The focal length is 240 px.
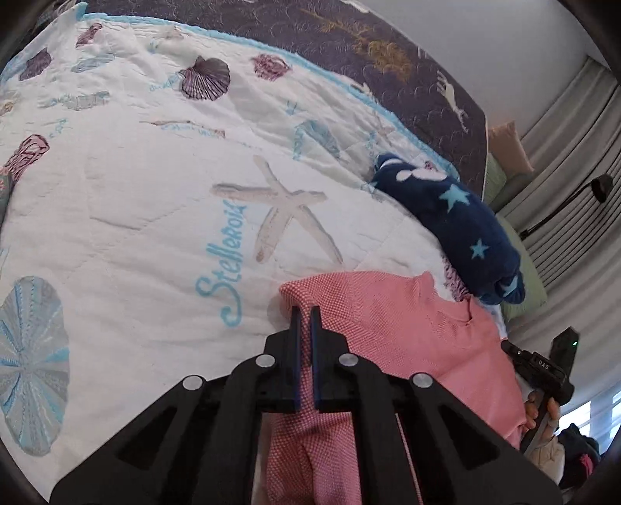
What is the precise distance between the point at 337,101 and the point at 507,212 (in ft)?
4.346

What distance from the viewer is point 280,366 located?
2.98 inches

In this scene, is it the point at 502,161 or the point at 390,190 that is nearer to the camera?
the point at 390,190

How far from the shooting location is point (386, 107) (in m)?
0.603

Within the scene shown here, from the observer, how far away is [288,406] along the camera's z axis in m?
0.063

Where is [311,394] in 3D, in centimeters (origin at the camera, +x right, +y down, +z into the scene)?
(0.2, 6.8, 10.0)

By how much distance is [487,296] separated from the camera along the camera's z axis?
11.86 inches

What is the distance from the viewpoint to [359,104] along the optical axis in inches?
19.78

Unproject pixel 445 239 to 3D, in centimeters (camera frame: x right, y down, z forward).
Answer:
(20.1, -1.9, 30.6)

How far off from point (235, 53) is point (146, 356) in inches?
22.06

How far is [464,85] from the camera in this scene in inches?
30.88

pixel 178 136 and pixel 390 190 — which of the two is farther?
pixel 390 190

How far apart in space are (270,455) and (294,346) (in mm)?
53

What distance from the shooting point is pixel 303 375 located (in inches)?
4.08

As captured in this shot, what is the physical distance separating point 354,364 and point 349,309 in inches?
2.76

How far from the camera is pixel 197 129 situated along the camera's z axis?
0.226 metres

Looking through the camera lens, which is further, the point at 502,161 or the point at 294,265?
the point at 502,161

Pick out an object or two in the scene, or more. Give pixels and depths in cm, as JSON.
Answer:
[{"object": "seashell quilt", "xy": [136, 202], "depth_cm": 12.8}]
